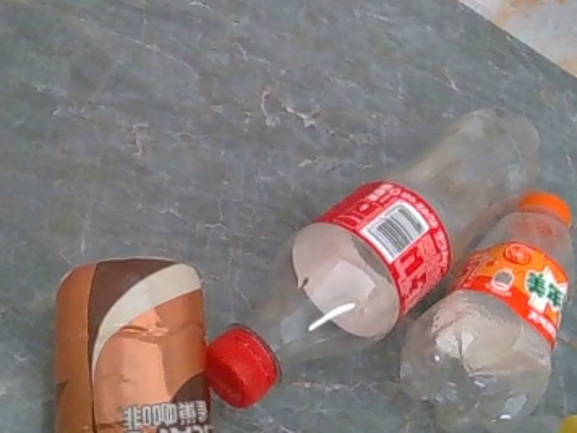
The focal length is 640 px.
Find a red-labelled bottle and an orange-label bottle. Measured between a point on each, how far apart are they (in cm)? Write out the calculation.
Red-labelled bottle: pixel (380, 250), depth: about 28.0 cm
Orange-label bottle: pixel (516, 273), depth: about 30.5 cm
Difference in the image plane: about 7.3 cm
Depth difference = 30.5 - 28.0 = 2.5 cm
Total distance = sqrt(difference in the image plane^2 + depth difference^2) = sqrt(7.3^2 + 2.5^2) = 7.7 cm
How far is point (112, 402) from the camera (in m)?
0.22
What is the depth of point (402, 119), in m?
0.42
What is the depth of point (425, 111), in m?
0.43
